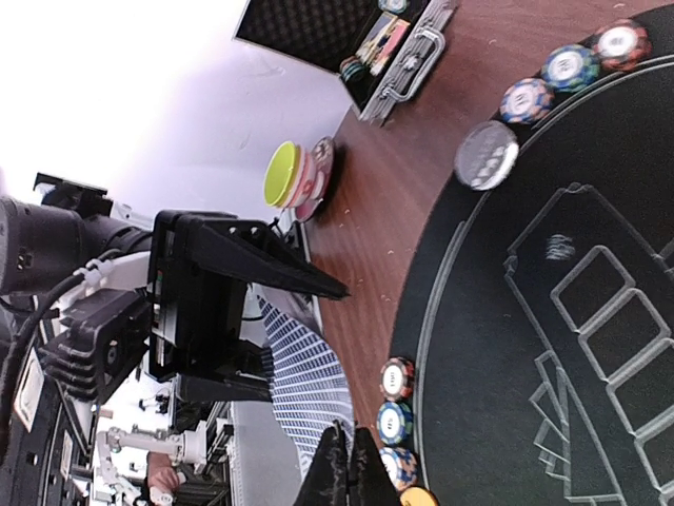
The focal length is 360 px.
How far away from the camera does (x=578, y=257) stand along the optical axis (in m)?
0.188

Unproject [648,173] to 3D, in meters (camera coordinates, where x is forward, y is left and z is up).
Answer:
(0.151, -0.178, 0.044)

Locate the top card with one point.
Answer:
(300, 390)

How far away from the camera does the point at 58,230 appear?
0.165 meters

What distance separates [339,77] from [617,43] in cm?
48.4

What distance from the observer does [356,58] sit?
551 mm

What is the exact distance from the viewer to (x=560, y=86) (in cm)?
20.8

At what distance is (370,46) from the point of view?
51.1 centimetres

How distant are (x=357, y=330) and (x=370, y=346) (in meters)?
0.034

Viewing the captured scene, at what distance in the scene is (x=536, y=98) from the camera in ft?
0.745

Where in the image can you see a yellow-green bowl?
[282, 174]

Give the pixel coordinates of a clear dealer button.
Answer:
[487, 155]

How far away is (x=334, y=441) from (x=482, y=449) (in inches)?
7.44

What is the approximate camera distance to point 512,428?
7.73 inches

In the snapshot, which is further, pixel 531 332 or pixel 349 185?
pixel 349 185

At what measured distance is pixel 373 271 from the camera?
1.331 feet

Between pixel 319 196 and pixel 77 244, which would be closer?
pixel 77 244

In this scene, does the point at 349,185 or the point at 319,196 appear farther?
the point at 319,196

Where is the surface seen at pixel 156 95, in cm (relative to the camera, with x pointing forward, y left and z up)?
(57.2, 35.3, 29.3)

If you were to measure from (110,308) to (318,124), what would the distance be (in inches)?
24.89
